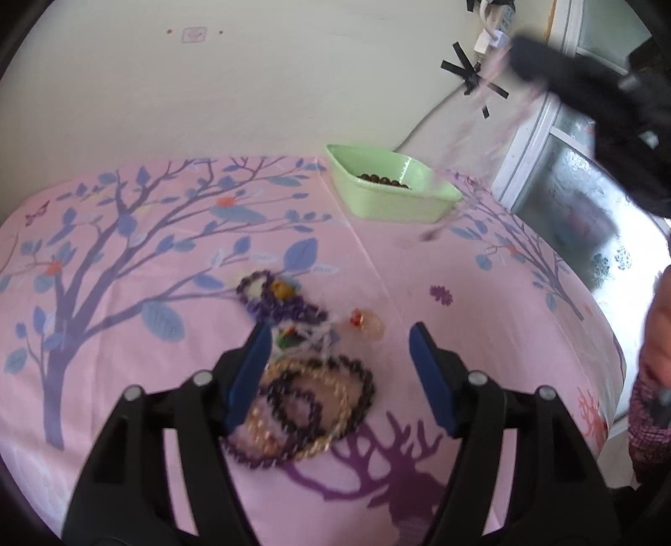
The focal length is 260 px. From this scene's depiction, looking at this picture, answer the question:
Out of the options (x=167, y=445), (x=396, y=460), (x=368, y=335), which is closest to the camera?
(x=167, y=445)

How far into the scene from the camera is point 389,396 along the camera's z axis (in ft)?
0.512

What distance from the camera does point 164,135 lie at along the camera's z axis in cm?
29.0

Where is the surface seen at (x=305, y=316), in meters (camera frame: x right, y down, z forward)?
(-0.025, 0.037, 0.189)

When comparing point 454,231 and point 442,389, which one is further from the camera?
point 454,231

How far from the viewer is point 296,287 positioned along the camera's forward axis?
0.210 meters

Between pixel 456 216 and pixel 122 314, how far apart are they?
458 millimetres

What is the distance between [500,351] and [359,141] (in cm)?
39.7

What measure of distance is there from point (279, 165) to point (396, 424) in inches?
15.30

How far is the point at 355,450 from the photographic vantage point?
0.410 feet

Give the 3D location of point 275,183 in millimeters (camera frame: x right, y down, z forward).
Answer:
(-88, -116, 344)

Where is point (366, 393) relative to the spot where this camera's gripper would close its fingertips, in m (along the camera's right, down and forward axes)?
(0.018, 0.047, 0.021)

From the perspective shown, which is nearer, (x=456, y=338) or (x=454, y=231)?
(x=456, y=338)

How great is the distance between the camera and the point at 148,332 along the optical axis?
5.67 inches

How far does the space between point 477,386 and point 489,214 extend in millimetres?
491

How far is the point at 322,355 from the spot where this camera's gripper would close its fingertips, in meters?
0.048

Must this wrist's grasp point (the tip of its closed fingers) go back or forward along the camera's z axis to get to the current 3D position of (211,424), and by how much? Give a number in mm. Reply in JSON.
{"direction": "back", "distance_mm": 74}

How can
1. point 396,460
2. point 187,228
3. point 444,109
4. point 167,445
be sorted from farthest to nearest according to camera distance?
point 444,109 → point 187,228 → point 396,460 → point 167,445

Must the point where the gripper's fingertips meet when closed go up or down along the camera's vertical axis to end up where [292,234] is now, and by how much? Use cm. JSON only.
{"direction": "up", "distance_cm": 6.7}

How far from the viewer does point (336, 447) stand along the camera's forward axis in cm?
12.5

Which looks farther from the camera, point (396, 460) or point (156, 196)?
point (156, 196)

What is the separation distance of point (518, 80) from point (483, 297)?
59.2 cm

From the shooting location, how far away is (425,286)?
0.806 feet

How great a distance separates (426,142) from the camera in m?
0.473

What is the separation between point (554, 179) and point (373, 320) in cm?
66.1

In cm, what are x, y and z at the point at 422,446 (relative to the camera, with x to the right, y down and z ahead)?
(5.4, 11.6, 13.1)

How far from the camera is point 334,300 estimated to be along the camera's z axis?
20.9 cm
